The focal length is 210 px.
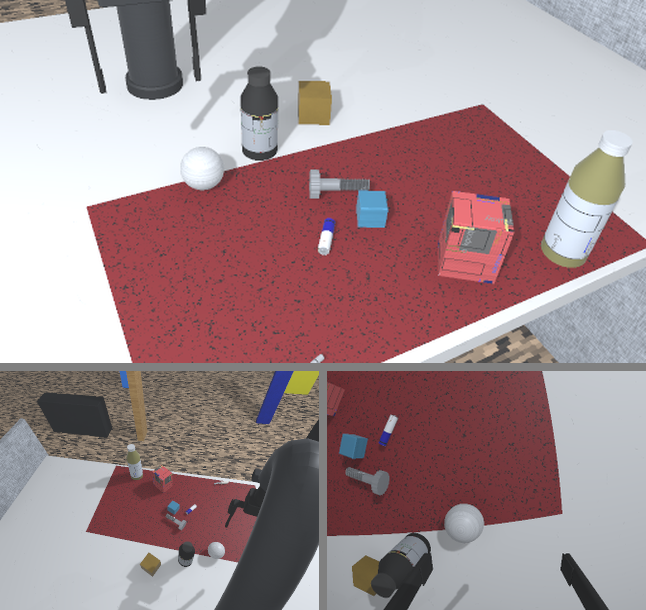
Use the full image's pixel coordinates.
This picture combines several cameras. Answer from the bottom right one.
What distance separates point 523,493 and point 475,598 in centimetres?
21.4

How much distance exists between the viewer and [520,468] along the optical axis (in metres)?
0.30

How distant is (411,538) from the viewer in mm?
312

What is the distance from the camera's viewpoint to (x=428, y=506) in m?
0.33

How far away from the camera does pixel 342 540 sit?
0.35m

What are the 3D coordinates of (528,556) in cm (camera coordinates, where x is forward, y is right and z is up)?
(33.0, 6.9, -11.1)

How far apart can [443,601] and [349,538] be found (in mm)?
223

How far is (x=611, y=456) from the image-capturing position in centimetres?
29.1

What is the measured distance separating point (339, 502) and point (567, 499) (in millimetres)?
414

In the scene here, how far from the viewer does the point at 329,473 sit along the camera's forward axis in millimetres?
330

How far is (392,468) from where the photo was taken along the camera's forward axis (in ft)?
1.04

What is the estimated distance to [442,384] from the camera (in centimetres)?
28.9

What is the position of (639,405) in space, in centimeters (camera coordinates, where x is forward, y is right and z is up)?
(27.0, 26.5, 14.5)

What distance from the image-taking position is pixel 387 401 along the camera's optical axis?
0.979 feet

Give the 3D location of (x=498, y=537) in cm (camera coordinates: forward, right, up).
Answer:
(32.7, 1.9, -7.5)
